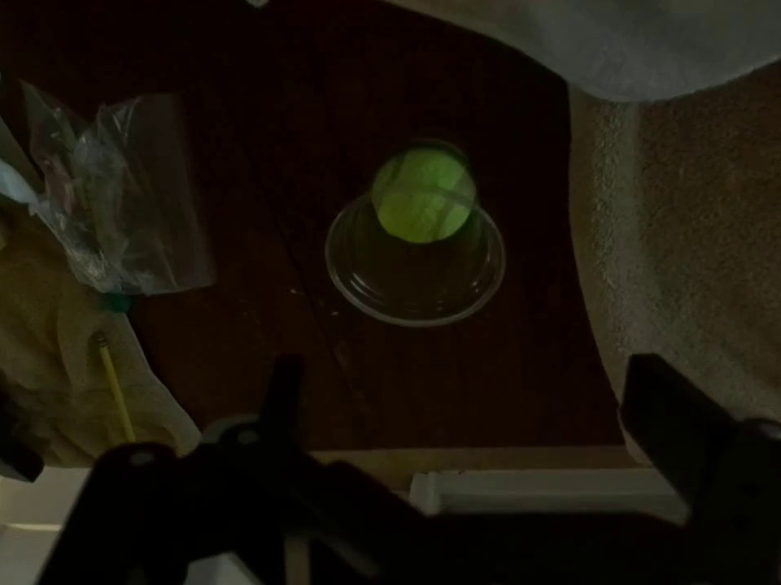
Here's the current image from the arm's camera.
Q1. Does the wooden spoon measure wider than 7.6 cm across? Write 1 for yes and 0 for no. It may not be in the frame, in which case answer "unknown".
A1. unknown

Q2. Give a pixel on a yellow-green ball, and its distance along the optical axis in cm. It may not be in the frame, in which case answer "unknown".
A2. x=425, y=197, 34 cm

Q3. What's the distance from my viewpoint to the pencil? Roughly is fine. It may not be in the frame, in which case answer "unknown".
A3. ~60 cm

